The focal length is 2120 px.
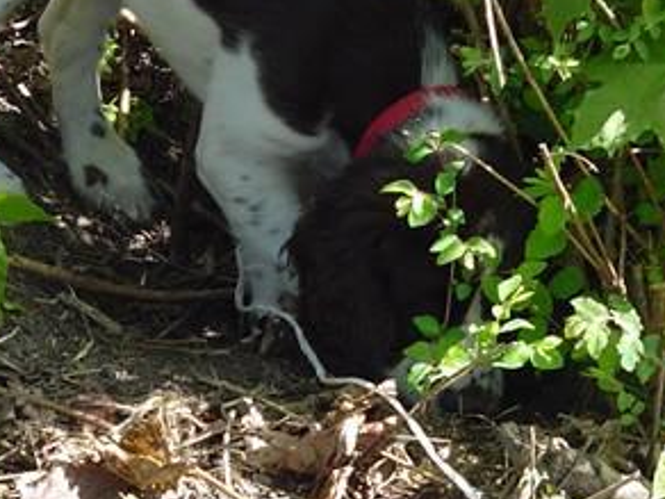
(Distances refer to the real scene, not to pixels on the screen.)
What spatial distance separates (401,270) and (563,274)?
0.52 metres

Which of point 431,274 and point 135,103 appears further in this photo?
point 135,103

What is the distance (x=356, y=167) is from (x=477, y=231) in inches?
13.3

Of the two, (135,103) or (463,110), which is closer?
(463,110)

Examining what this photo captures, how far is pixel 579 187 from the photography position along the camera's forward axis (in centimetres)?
336

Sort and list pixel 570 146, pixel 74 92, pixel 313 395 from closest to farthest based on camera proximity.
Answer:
pixel 570 146 < pixel 313 395 < pixel 74 92

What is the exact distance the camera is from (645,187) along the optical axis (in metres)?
3.45

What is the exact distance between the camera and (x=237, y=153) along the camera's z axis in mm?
4351

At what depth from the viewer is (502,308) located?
3.19 meters

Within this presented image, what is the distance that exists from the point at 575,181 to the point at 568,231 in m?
0.13

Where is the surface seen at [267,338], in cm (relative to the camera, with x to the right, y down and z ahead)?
(-13, 18, 422)

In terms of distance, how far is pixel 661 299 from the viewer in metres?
3.35

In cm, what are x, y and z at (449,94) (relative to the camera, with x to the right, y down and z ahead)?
(22, -29, 399)

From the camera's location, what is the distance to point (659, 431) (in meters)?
3.44

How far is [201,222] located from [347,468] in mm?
1452

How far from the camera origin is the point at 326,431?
347 centimetres

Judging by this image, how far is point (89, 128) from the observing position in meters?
4.78

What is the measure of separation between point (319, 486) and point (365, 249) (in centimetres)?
66

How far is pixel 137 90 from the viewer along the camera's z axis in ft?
17.0

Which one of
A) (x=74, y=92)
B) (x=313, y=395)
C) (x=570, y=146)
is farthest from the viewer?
(x=74, y=92)

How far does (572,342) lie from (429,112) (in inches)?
23.5

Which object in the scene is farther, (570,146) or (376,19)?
(376,19)

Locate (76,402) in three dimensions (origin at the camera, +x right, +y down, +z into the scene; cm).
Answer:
(-43, 26, 357)
